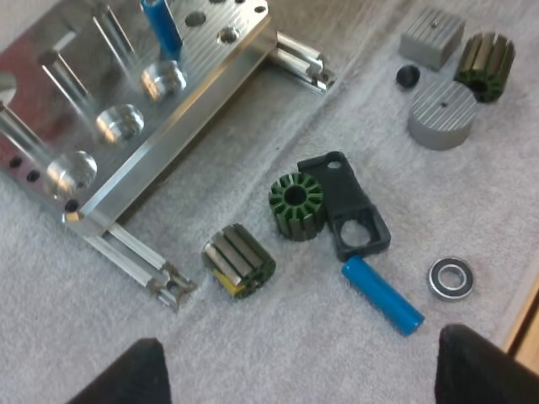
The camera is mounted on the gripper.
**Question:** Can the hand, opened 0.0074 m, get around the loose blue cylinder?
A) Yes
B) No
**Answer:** B

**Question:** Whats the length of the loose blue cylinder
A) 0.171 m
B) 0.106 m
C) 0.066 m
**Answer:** C

